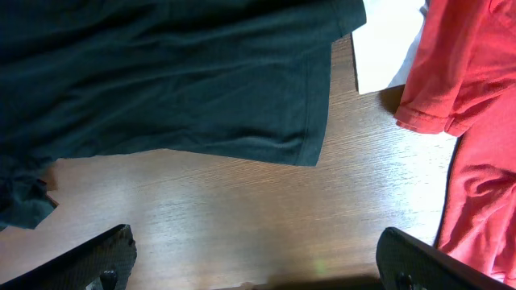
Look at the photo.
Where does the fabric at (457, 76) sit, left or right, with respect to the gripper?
right
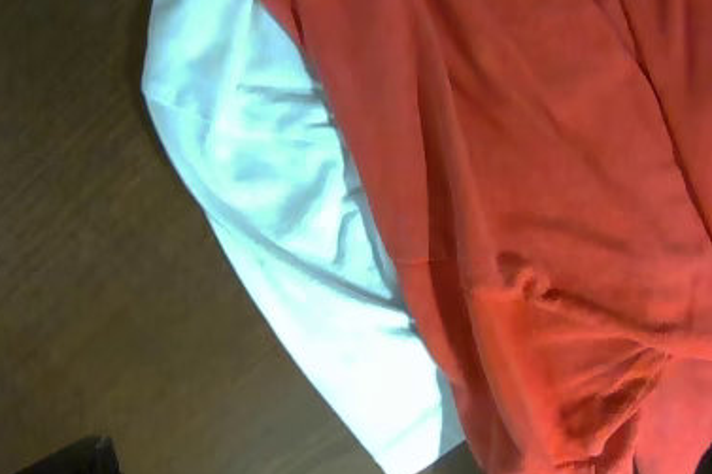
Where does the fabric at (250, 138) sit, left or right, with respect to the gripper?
left
